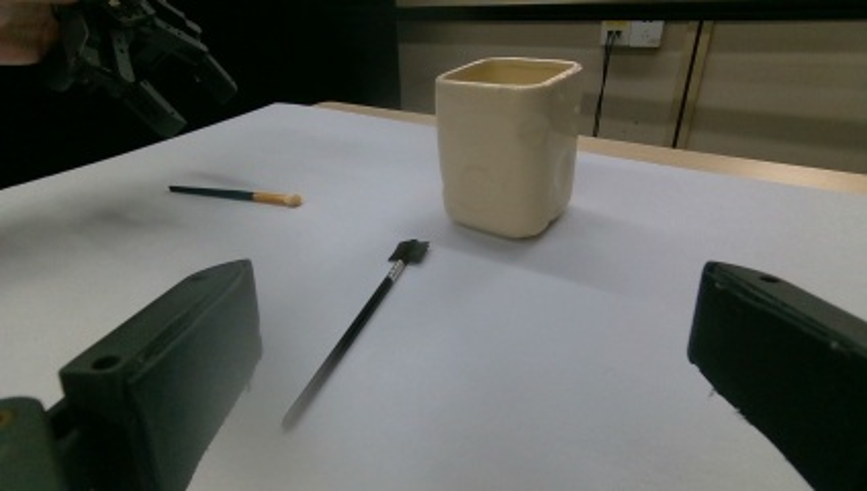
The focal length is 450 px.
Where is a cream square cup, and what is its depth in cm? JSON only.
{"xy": [508, 97], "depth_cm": 26.4}
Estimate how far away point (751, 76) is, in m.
1.245
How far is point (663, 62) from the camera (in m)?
1.336
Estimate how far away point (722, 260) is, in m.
0.284
